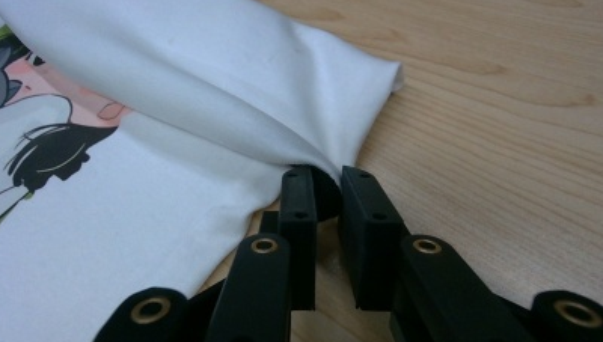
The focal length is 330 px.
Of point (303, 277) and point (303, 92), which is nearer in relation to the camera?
point (303, 277)

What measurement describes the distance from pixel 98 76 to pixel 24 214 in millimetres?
68

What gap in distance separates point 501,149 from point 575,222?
32mm

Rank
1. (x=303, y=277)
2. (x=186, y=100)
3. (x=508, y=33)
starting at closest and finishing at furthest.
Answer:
(x=303, y=277) < (x=186, y=100) < (x=508, y=33)

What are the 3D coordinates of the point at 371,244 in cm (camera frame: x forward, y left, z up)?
(7.2, -1.5, -1.6)

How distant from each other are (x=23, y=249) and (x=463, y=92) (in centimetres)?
18.6

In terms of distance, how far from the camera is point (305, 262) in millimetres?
72

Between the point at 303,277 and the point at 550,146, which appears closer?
the point at 303,277

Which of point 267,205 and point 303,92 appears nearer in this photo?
point 267,205

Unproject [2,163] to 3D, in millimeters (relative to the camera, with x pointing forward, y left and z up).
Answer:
(150, 141, 4)

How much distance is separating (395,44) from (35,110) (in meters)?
0.19

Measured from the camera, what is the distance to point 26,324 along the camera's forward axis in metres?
0.11

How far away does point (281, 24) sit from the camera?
166 millimetres

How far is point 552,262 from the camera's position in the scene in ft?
0.32

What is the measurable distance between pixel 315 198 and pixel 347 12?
0.13 m

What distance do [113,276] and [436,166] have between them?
122 mm

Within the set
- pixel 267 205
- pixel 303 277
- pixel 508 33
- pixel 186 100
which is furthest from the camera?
pixel 508 33

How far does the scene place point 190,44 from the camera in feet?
0.51

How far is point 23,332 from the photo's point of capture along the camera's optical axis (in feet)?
0.35

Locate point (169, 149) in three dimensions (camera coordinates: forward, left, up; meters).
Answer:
(0.129, 0.053, 0.008)

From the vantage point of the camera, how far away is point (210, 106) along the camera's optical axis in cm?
11.8

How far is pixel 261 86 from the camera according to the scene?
13.6 cm

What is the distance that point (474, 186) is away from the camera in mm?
115
